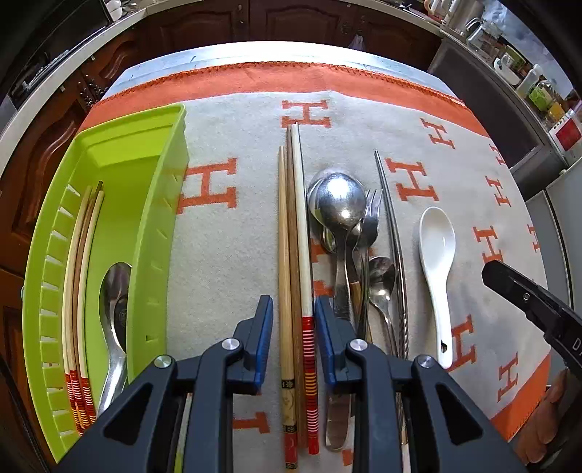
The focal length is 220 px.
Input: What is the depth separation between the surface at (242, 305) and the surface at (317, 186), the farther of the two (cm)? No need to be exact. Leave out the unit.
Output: 3
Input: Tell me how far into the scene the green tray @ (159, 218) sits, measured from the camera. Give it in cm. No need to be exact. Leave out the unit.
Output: 11
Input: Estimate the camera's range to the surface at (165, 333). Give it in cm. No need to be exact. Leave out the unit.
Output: 11
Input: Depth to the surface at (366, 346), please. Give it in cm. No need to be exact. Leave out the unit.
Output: 8
